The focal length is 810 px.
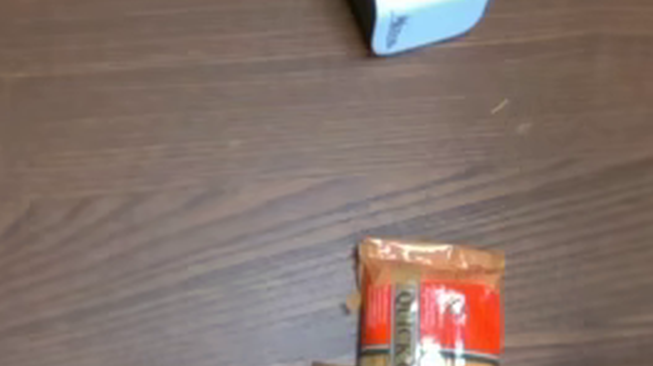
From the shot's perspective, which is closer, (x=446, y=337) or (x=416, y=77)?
(x=446, y=337)

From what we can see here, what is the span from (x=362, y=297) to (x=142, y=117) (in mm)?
190

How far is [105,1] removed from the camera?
0.572 metres

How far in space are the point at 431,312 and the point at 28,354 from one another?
0.800 feet

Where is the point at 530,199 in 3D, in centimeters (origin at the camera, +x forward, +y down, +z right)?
(56.4, 1.2, 14.4)

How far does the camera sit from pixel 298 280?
518mm

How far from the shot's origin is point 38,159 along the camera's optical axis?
1.716 feet

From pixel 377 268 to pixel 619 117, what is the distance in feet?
0.760

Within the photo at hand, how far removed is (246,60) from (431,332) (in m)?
0.230

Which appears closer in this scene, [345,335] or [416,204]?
[345,335]

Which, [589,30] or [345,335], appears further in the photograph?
[589,30]

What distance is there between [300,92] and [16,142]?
191 mm

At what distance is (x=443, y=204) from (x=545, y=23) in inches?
6.94

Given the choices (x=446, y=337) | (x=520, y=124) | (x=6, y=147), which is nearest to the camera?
(x=446, y=337)

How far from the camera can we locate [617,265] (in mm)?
555

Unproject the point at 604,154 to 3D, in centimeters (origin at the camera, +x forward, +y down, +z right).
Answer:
(58.6, -2.1, 20.5)

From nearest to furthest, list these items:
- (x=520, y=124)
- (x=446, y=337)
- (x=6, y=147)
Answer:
1. (x=446, y=337)
2. (x=6, y=147)
3. (x=520, y=124)

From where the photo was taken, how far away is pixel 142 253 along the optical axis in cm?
51.1

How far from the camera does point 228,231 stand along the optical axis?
1.718 ft

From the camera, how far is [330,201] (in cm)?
54.2

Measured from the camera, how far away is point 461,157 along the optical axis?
56.8 cm

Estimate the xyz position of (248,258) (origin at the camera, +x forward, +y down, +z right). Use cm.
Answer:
(51.9, 4.9, -5.0)

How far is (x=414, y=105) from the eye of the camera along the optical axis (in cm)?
57.8
